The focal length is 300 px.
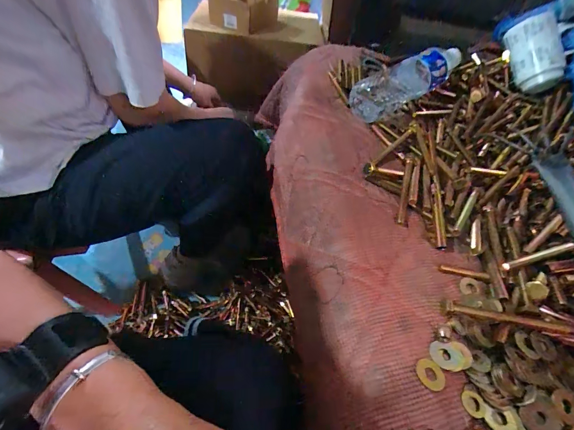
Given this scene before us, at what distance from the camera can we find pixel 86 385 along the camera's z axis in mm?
194

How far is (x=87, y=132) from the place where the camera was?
45.3cm

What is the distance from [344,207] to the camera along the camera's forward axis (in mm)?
361

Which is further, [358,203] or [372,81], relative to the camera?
[372,81]

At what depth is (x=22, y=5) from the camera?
1.124 ft

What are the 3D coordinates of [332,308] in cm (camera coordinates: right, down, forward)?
(4.5, 9.2, 29.6)

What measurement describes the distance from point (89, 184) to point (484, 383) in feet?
1.799

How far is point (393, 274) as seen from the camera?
310 millimetres

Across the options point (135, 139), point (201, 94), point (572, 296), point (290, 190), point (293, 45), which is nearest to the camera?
point (572, 296)

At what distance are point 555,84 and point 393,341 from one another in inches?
18.95

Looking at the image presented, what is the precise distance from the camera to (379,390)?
0.243 metres

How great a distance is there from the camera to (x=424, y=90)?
0.488m

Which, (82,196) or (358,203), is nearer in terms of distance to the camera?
(358,203)

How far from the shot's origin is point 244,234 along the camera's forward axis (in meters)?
0.762

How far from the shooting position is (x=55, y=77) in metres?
0.404

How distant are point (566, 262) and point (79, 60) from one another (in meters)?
0.624

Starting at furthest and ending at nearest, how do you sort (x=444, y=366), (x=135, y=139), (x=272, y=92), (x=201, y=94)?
(x=201, y=94) > (x=272, y=92) > (x=135, y=139) > (x=444, y=366)

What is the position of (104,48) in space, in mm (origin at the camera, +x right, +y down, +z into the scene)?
(-232, -211, 387)

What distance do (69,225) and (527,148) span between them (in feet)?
2.324

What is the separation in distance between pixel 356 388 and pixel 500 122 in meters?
0.468

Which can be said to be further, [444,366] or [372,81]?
[372,81]

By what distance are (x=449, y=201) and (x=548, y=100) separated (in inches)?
10.74

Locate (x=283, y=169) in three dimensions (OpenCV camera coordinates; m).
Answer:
(-0.005, -0.071, 0.475)
